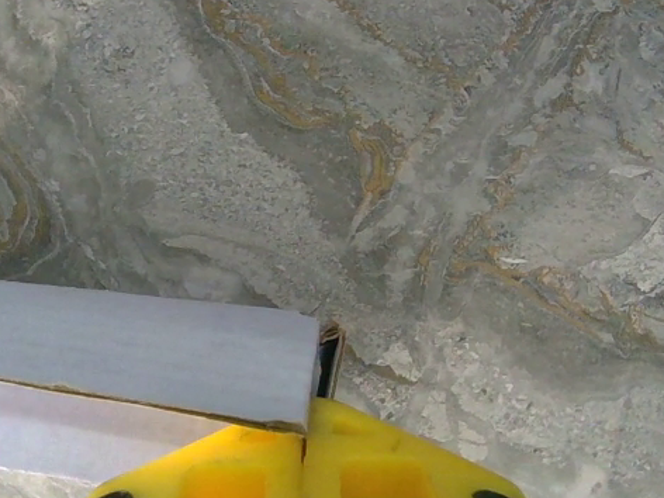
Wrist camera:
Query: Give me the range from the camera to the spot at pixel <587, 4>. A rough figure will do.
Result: Around 23 centimeters.
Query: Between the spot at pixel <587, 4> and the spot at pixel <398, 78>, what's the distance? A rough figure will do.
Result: Around 8 centimeters.
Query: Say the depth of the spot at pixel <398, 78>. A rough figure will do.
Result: Around 23 centimeters.
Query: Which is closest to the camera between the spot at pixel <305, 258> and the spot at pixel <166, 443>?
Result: The spot at pixel <166, 443>.
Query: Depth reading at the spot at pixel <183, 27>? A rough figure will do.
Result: Around 23 centimeters.
